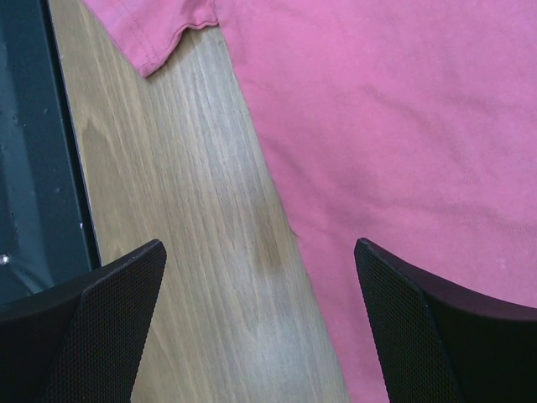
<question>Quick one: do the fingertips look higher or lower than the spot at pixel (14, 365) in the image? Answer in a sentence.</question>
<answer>In the image, the fingertips appear higher than the spot at pixel (14, 365).</answer>
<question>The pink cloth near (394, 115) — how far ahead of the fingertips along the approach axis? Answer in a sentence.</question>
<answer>The remaining forward travel before the fingers are even with the pink cloth near (394, 115) is 0.105 meters.</answer>
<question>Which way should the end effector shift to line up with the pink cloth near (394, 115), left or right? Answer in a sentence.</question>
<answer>In the photo, the pink cloth near (394, 115) is found to the right of the gripper.</answer>
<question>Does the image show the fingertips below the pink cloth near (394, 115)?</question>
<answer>Yes.</answer>
